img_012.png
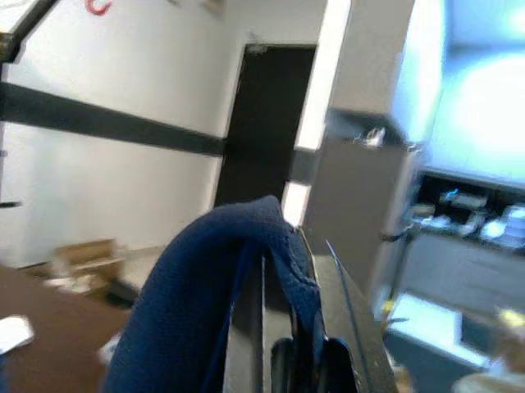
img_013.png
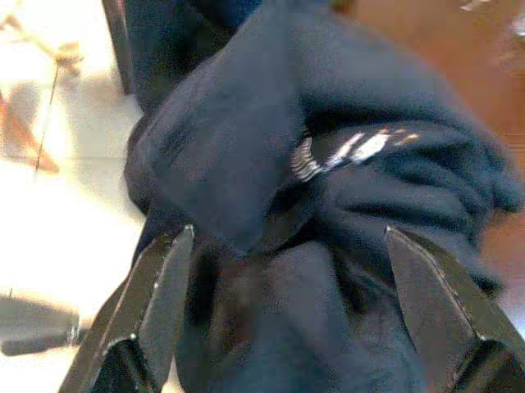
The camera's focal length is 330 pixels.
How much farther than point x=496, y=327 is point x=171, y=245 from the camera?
23 mm

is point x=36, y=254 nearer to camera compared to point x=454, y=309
no

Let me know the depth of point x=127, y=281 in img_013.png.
79 mm

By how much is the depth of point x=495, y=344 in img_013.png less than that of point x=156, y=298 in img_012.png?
21 mm

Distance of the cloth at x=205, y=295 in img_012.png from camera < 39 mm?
no

